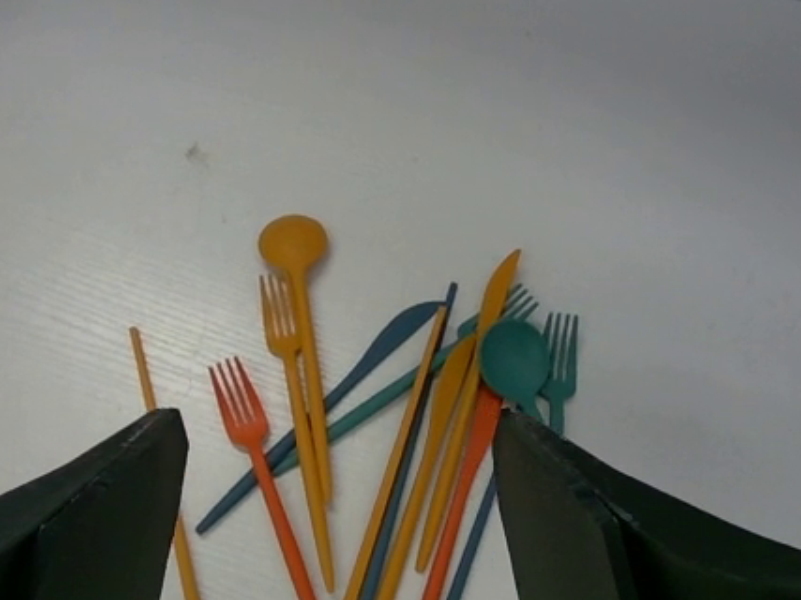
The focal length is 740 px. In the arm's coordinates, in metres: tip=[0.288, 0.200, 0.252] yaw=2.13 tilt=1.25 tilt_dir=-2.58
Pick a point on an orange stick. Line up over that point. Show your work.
Orange stick: pixel (190, 587)
Going straight down, the gripper lands at: (351, 550)
Gap right in the picture ≈ -0.081 m
Gap up in the picture ≈ -0.019 m
Picture right, in the arm's axes = (cos(yaw), sin(yaw)) = (cos(2.13), sin(2.13)) = (-0.531, 0.848)
Picture up, in the arm's axes = (-sin(yaw), cos(yaw)) = (-0.848, -0.531)
Move = gap right × picture right + gap up × picture up = -0.081 × (-0.531, 0.848) + (-0.019) × (-0.848, -0.531) = (0.059, -0.059) m
Target = tip + move = (0.288, 0.200) + (0.059, -0.059) = (0.347, 0.141) m
Length of the move = √(0.059² + (-0.059)²) = 0.083 m
Already lined up (within 0.02 m)? 0.083 ≥ 0.02, so no
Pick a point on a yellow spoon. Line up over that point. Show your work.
Yellow spoon: pixel (295, 242)
Going straight down, the gripper lands at: (351, 550)
Gap right in the picture ≈ -0.033 m
Gap up in the picture ≈ 0.176 m
Picture right, in the arm's axes = (cos(yaw), sin(yaw)) = (cos(2.13), sin(2.13)) = (-0.531, 0.848)
Picture up, in the arm's axes = (-sin(yaw), cos(yaw)) = (-0.848, -0.531)
Move = gap right × picture right + gap up × picture up = -0.033 × (-0.531, 0.848) + 0.176 × (-0.848, -0.531) = (-0.132, -0.121) m
Target = tip + move = (0.288, 0.200) + (-0.132, -0.121) = (0.156, 0.079) m
Length of the move = √((-0.132)² + (-0.121)²) = 0.179 m
Already lined up (within 0.02 m)? 0.179 ≥ 0.02, so no
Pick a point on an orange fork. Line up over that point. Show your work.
Orange fork: pixel (242, 407)
Going straight down, the gripper lands at: (351, 550)
Gap right in the picture ≈ -0.059 m
Gap up in the picture ≈ 0.076 m
Picture right, in the arm's axes = (cos(yaw), sin(yaw)) = (cos(2.13), sin(2.13)) = (-0.531, 0.848)
Picture up, in the arm's axes = (-sin(yaw), cos(yaw)) = (-0.848, -0.531)
Move = gap right × picture right + gap up × picture up = -0.059 × (-0.531, 0.848) + 0.076 × (-0.848, -0.531) = (-0.033, -0.090) m
Target = tip + move = (0.288, 0.200) + (-0.033, -0.090) = (0.255, 0.110) m
Length of the move = √((-0.033)² + (-0.090)²) = 0.096 m
Already lined up (within 0.02 m)? 0.096 ≥ 0.02, so no
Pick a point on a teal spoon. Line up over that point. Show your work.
Teal spoon: pixel (511, 360)
Going straight down, the gripper lands at: (351, 550)
Gap right in the picture ≈ 0.089 m
Gap up in the picture ≈ 0.100 m
Picture right, in the arm's axes = (cos(yaw), sin(yaw)) = (cos(2.13), sin(2.13)) = (-0.531, 0.848)
Picture up, in the arm's axes = (-sin(yaw), cos(yaw)) = (-0.848, -0.531)
Move = gap right × picture right + gap up × picture up = 0.089 × (-0.531, 0.848) + 0.100 × (-0.848, -0.531) = (-0.132, 0.022) m
Target = tip + move = (0.288, 0.200) + (-0.132, 0.022) = (0.156, 0.222) m
Length of the move = √((-0.132)² + 0.022²) = 0.134 m
Already lined up (within 0.02 m)? 0.134 ≥ 0.02, so no
